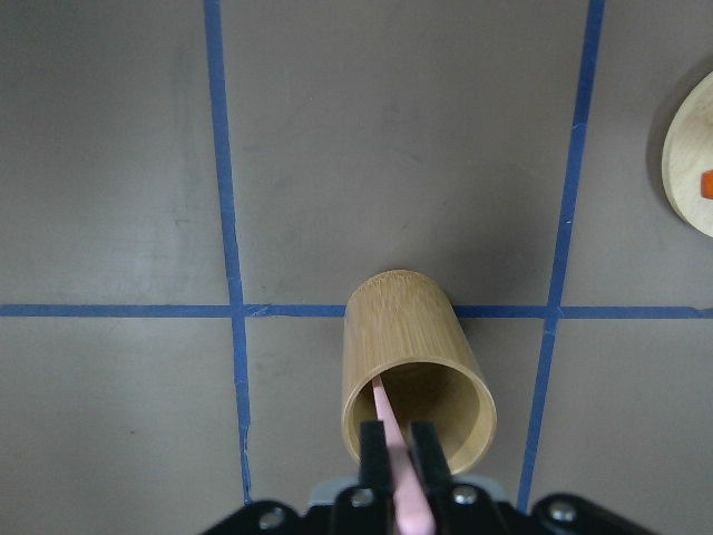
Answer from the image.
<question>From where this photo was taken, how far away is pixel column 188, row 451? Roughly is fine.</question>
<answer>Roughly 43 centimeters from the viewpoint.</answer>
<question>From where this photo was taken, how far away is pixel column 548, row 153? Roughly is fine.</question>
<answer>Roughly 35 centimeters from the viewpoint.</answer>
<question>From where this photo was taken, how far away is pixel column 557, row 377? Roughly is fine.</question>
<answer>Roughly 41 centimeters from the viewpoint.</answer>
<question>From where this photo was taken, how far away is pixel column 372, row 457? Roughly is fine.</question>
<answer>Roughly 13 centimeters from the viewpoint.</answer>
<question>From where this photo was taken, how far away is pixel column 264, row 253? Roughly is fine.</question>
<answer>Roughly 37 centimeters from the viewpoint.</answer>
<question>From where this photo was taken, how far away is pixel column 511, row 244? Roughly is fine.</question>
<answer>Roughly 37 centimeters from the viewpoint.</answer>
